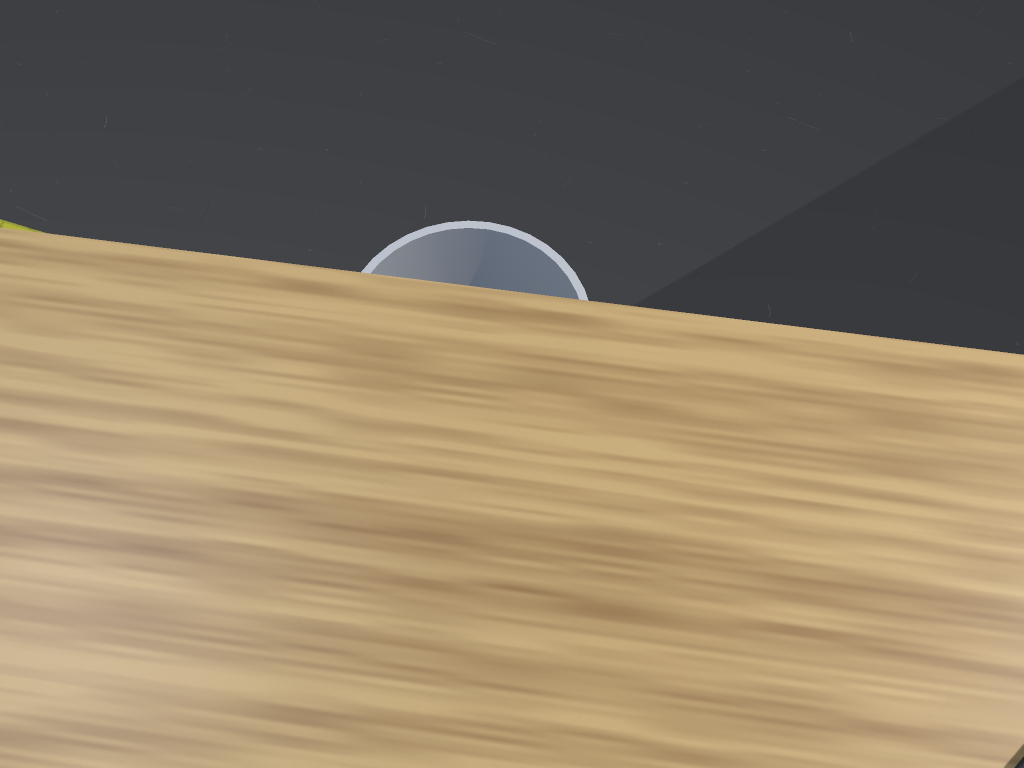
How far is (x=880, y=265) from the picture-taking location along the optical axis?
1.348 metres

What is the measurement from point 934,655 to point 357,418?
0.402ft

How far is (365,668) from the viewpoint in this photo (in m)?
0.271

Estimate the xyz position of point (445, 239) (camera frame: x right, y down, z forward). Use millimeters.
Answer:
(-23, -51, 502)

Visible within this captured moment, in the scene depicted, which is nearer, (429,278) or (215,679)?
(215,679)

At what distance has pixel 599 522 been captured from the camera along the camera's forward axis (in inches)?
11.16

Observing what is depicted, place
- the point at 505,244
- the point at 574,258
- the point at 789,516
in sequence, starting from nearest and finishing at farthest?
the point at 789,516 < the point at 505,244 < the point at 574,258

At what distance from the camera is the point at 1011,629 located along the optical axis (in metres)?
0.273

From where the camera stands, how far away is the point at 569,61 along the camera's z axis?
57.49 inches

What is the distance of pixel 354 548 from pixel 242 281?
0.220 ft

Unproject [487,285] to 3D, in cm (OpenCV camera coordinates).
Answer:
(-0.9, -3.6, 52.4)

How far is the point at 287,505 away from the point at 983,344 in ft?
3.711

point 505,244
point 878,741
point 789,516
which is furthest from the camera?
point 505,244

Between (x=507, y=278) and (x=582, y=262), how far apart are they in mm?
841

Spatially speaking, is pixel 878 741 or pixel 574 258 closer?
pixel 878 741

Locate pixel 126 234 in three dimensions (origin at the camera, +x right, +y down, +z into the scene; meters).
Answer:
(-0.370, -0.143, 1.370)

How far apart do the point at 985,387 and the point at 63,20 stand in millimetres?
1374

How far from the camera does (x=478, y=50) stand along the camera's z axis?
4.814 ft

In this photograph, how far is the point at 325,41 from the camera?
58.04 inches

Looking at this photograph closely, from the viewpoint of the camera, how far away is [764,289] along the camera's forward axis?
1.337 meters

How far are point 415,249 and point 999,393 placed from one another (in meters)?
0.250

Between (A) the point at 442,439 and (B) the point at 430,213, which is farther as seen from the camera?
(B) the point at 430,213

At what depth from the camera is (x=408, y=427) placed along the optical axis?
29.3cm
